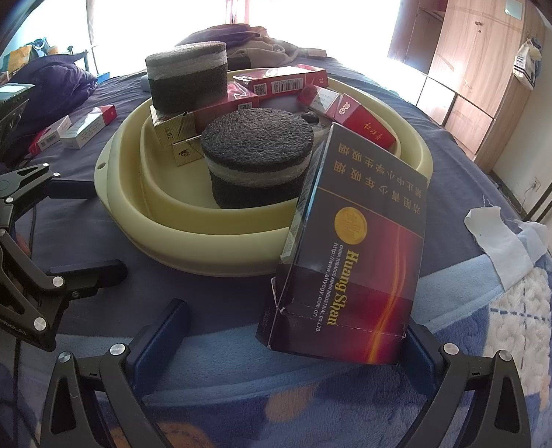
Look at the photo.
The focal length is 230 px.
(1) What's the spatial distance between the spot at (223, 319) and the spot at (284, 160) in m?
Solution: Roughly 0.088 m.
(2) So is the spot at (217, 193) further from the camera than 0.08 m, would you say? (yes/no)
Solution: yes
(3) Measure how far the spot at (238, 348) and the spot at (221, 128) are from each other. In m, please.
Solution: I'd say 0.124 m.
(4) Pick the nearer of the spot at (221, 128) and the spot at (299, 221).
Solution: That's the spot at (299, 221).
